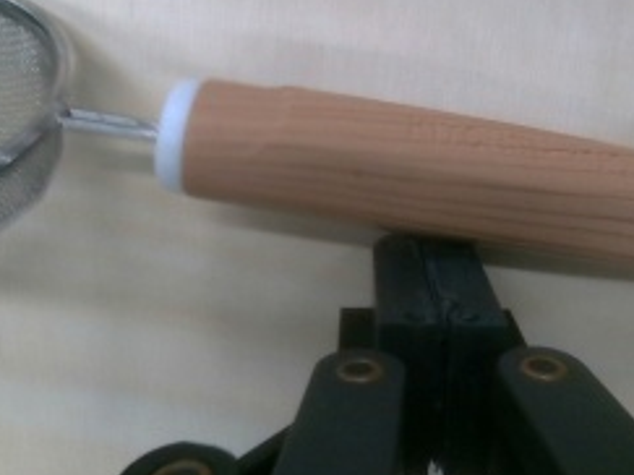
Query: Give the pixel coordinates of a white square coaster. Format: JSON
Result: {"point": null}
Query: The surface at (246, 296) is how far from the surface at (251, 82), in meters? Format: JSON
Result: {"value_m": 0.046}
Query: Locate a wooden handle with one point. Format: JSON
Result: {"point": [530, 178]}
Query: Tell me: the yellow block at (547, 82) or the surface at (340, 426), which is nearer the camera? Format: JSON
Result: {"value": null}
Query: how far is the surface at (14, 395) from the surface at (520, 382) in real life
Answer in meters. Format: JSON
Result: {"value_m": 0.116}
